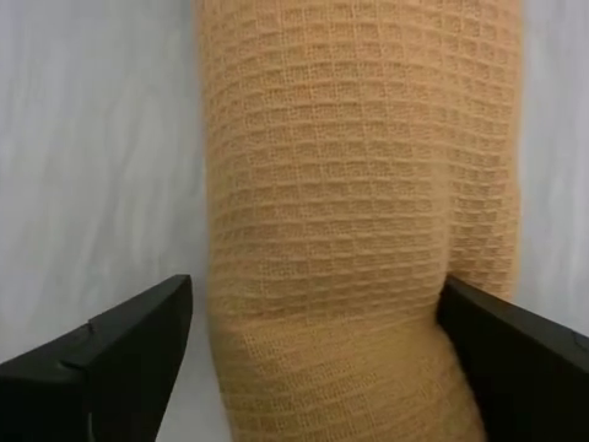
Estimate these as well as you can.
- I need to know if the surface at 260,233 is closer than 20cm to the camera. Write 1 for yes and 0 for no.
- 1
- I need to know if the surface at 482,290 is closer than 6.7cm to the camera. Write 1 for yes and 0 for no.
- 0
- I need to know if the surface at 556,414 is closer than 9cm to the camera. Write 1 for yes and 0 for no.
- 1
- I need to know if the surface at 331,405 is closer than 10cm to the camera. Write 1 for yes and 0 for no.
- 1
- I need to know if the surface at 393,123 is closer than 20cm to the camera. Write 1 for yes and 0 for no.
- 1
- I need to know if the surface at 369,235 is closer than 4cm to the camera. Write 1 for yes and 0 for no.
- 0
